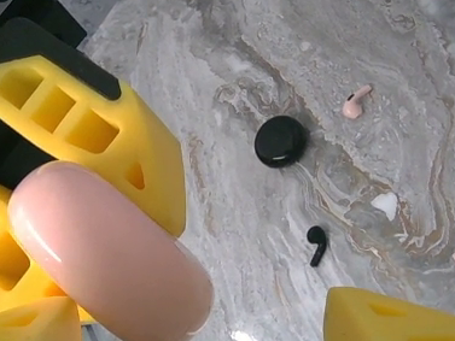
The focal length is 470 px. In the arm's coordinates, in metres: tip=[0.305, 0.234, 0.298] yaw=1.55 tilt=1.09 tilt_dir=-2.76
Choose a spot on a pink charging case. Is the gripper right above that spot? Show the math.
Pink charging case: at (110, 254)
Spot straight below the gripper: (202, 312)
Offset right in the picture ≈ -0.010 m
Offset up in the picture ≈ 0.009 m
Picture right, in the arm's axes = (cos(yaw), sin(yaw)) = (cos(1.55), sin(1.55)) = (0.021, 1.000)
Picture up, in the arm's axes = (-sin(yaw), cos(yaw)) = (-1.000, 0.021)
Move = offset right * picture right + offset up * picture up = -0.010 * (0.021, 1.000) + 0.009 * (-1.000, 0.021) = (-0.009, -0.010) m
Goal = tip + move = (0.305, 0.234) + (-0.009, -0.010) = (0.296, 0.224) m
Distance to move = sqrt((-0.009)^2 + (-0.010)^2) = 0.013 m
Lined up (within 0.02 m)? 0.013 < 0.02, so yes
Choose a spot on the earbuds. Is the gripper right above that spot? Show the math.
Earbuds: at (356, 100)
Spot straight below the gripper: (202, 312)
Offset right in the picture ≈ -0.033 m (measured in the arm's xy plane; from this camera angle, the point appears right of the landing spot)
Offset up in the picture ≈ 0.205 m
Picture right, in the arm's axes = (cos(yaw), sin(yaw)) = (cos(1.55), sin(1.55)) = (0.021, 1.000)
Picture up, in the arm's axes = (-sin(yaw), cos(yaw)) = (-1.000, 0.021)
Move = offset right * picture right + offset up * picture up = -0.033 * (0.021, 1.000) + 0.205 * (-1.000, 0.021) = (-0.206, -0.029) m
Goal = tip + move = (0.305, 0.234) + (-0.206, -0.029) = (0.099, 0.205) m
Distance to move = sqrt((-0.206)^2 + (-0.029)^2) = 0.208 m
Lined up (within 0.02 m)? 0.208 >= 0.02, so no
